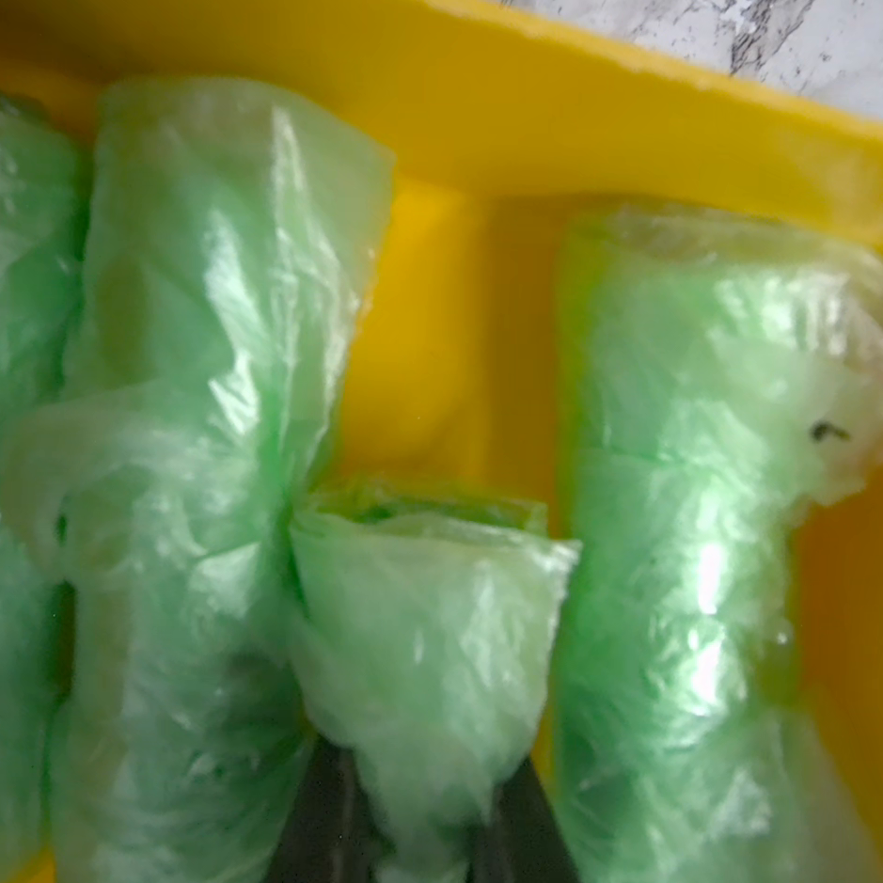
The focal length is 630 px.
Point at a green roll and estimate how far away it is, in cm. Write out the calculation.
Position in the image: (457, 689)
Opposite edges: (304, 697), (537, 726)
Size in the image = √((537 − 304)² + (726 − 697)²) = 235 px
True size ≈ 2.9 cm
Distance = focal length × true size ÷ size in the image = 630 × 2.9 ÷ 235 = 7.8 cm
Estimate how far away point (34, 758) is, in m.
0.10
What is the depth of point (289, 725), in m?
0.09
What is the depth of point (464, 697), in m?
0.07
